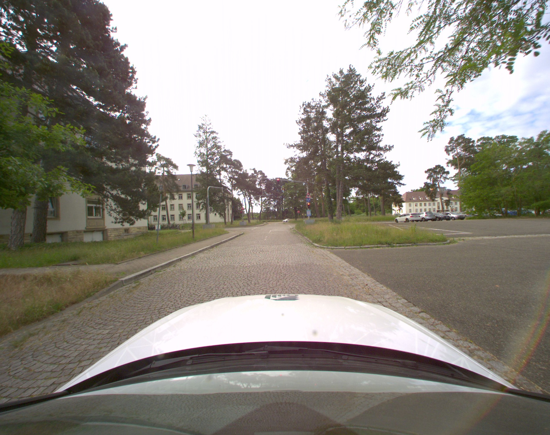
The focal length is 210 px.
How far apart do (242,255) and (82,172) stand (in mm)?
9675

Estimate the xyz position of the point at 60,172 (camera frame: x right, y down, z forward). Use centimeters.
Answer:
(-571, -112, 537)

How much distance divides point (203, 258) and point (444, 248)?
9.81m

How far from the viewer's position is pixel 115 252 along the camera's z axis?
8312 mm

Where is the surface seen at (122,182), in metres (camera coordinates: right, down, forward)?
(-9.63, -2.03, 12.71)

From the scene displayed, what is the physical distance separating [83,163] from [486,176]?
4189 centimetres

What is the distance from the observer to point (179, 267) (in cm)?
720

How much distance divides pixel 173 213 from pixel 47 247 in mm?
63185

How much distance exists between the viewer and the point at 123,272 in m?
6.00

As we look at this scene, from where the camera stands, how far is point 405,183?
5060 cm

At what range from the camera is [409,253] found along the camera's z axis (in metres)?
7.65

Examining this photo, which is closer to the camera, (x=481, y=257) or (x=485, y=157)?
(x=481, y=257)

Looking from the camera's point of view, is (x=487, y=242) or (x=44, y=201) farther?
(x=487, y=242)

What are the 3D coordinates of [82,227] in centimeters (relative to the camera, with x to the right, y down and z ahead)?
(-1898, 104, 1990)

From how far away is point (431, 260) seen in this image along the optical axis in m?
6.37

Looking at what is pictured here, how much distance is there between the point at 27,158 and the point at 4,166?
1430mm

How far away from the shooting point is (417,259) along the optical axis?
6.58 meters

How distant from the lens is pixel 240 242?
13916 millimetres

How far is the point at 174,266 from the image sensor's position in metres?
7.31

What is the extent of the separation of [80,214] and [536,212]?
49705 mm

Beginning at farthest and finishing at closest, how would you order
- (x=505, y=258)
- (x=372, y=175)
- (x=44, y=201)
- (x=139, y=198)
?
(x=372, y=175) > (x=139, y=198) > (x=505, y=258) > (x=44, y=201)

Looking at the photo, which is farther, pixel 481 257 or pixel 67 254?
pixel 67 254

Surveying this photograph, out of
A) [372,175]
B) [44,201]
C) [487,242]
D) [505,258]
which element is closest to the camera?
[44,201]
